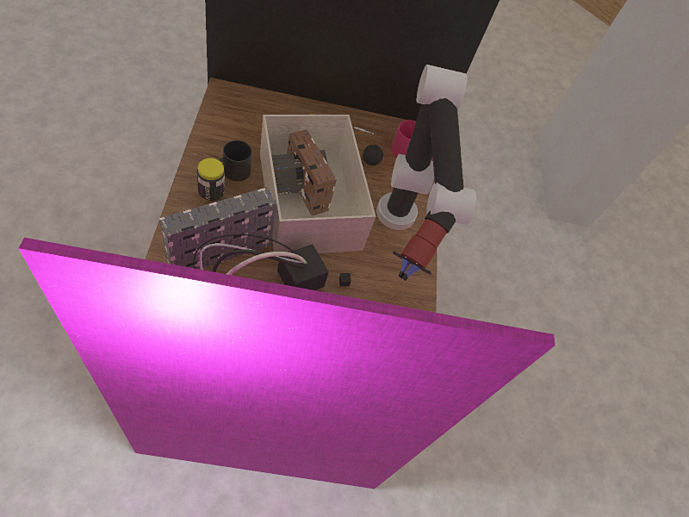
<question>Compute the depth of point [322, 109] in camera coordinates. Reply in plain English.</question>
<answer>In camera coordinates, point [322, 109] has a depth of 1.92 m.</answer>
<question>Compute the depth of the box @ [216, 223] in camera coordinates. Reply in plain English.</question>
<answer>In camera coordinates, the box @ [216, 223] has a depth of 1.37 m.</answer>
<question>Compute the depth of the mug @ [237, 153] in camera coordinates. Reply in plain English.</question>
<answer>In camera coordinates, the mug @ [237, 153] has a depth of 1.70 m.</answer>
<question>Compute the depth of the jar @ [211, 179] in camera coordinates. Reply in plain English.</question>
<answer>In camera coordinates, the jar @ [211, 179] has a depth of 1.55 m.</answer>
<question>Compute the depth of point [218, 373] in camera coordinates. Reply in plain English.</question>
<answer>In camera coordinates, point [218, 373] has a depth of 1.16 m.</answer>
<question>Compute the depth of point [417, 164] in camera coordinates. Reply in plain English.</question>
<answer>In camera coordinates, point [417, 164] has a depth of 1.51 m.</answer>
